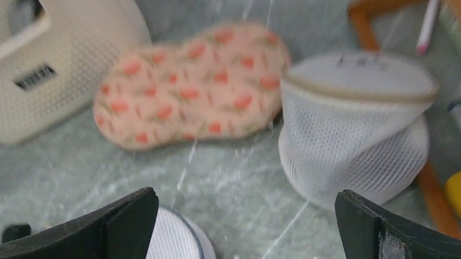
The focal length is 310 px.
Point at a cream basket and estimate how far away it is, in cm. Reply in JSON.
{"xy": [29, 74], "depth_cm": 44.8}
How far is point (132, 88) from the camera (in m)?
0.479
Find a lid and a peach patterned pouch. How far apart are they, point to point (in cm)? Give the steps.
Lid: at (364, 75), depth ~ 30.7 cm
Peach patterned pouch: at (189, 90), depth ~ 44.2 cm
Gap across the image ~ 20.8 cm
Depth gap = 44.2 - 30.7 = 13.5 cm
Straight-line distance = sqrt(gap across the image**2 + depth gap**2) = sqrt(20.8**2 + 13.5**2) = 24.8 cm
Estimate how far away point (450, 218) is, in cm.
32.1
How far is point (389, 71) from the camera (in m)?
0.317
